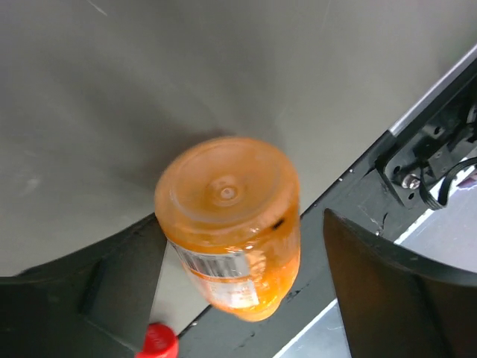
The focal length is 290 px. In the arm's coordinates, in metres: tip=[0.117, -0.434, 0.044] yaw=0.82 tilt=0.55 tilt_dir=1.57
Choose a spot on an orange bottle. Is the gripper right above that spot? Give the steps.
Orange bottle: at (227, 201)
Spot straight below the gripper: (244, 217)
Error right in the image: about -0.011 m
Error up in the image: about 0.018 m
Image right, in the arm's axes = (cos(yaw), sin(yaw)) = (cos(0.82), sin(0.82)) = (0.682, 0.731)
Image up, in the arm's axes = (-sin(yaw), cos(yaw)) = (-0.731, 0.682)
Move = error right * image right + error up * image up = -0.011 * (0.682, 0.731) + 0.018 * (-0.731, 0.682) = (-0.021, 0.004) m
New position = tip + move = (0.117, -0.434) + (-0.021, 0.004) = (0.096, -0.430) m
Length of the move = sqrt((-0.021)^2 + 0.004^2) = 0.021 m
Lined up (within 0.02 m)? 0.021 >= 0.02, so no
